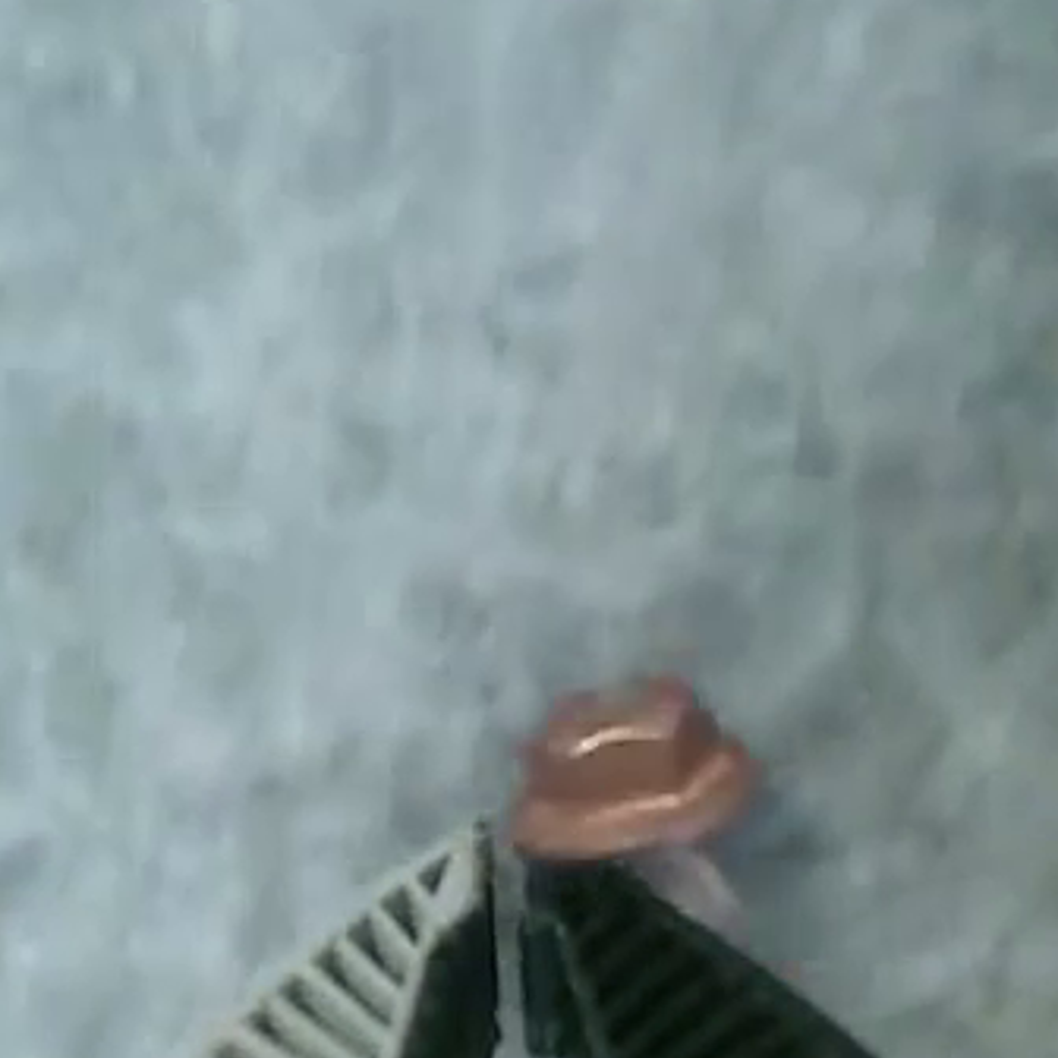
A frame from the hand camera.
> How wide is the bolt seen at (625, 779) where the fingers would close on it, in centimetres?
1.8 centimetres
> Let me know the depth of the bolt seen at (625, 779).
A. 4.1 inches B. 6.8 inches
A. 4.1 inches
